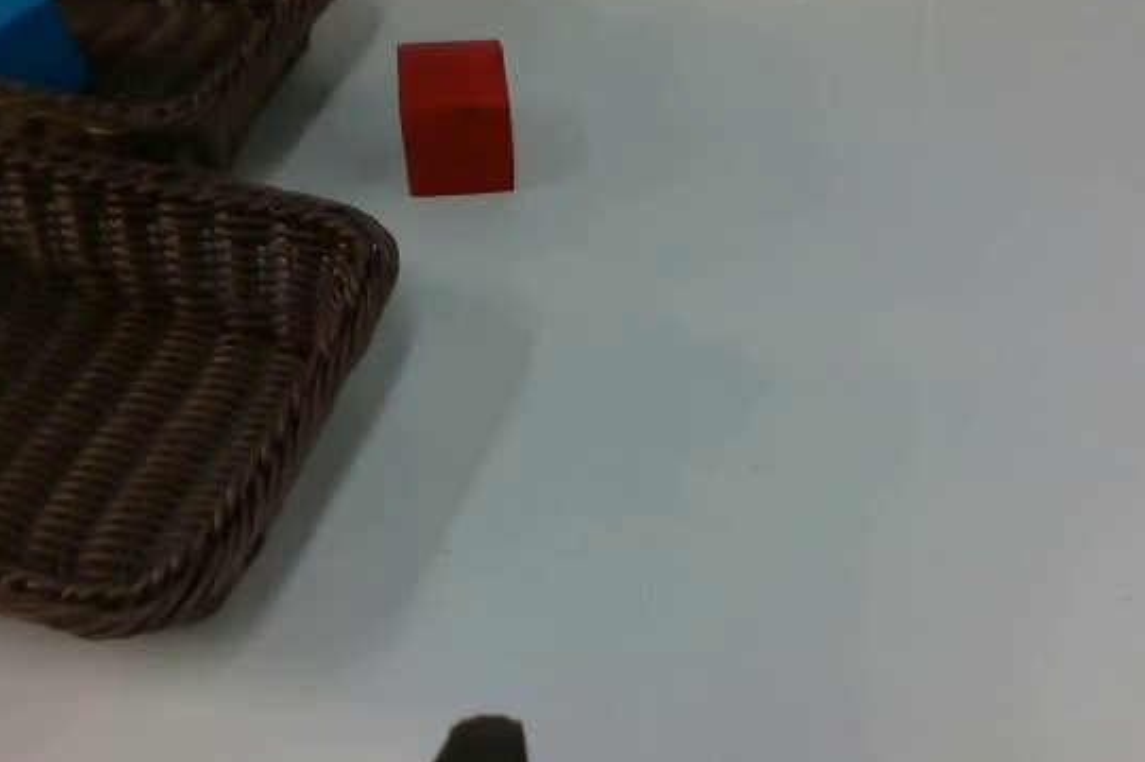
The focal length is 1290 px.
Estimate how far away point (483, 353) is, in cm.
53.3
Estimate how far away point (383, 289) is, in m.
0.47
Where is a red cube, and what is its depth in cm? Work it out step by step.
Location: (453, 83)
Edge pixels: (450, 44), (462, 194)
Span in the image = √((462 - 450)² + (194 - 44)²) = 150 px
True span ≈ 6.6 cm
Depth = focal length · true span / span in the image = 1290 · 6.6 / 150 = 56.8 cm
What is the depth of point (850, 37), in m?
0.68
